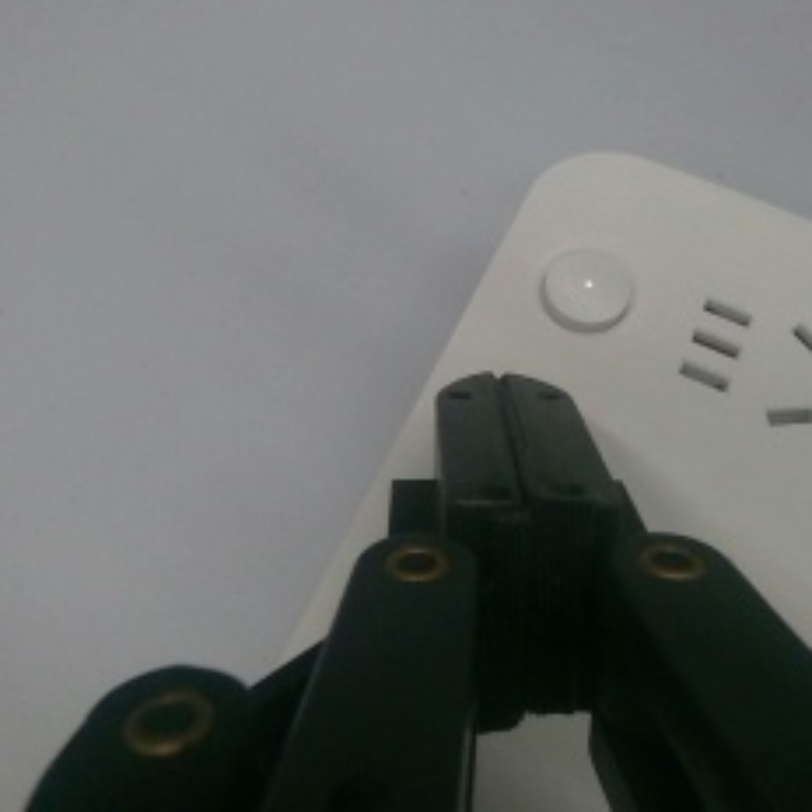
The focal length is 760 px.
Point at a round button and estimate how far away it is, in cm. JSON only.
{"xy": [586, 281], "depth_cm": 12.5}
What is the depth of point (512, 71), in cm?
19.0
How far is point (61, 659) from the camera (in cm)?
13.2
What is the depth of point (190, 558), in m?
0.139
